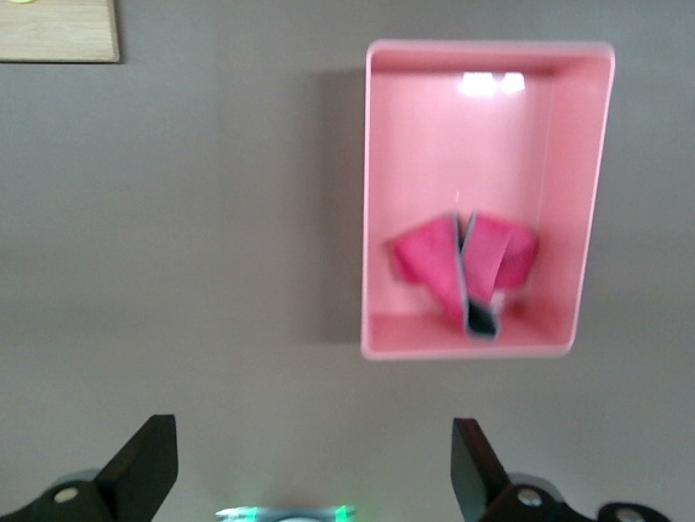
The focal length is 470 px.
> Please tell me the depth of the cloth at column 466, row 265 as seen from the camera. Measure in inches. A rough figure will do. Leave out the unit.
22
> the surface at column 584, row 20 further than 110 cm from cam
nope
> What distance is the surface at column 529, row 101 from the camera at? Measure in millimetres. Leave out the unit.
549
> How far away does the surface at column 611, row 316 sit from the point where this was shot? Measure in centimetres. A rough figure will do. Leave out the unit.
63
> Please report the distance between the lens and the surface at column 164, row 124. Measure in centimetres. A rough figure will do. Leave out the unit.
53
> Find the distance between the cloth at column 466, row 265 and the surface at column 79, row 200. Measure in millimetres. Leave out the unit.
461
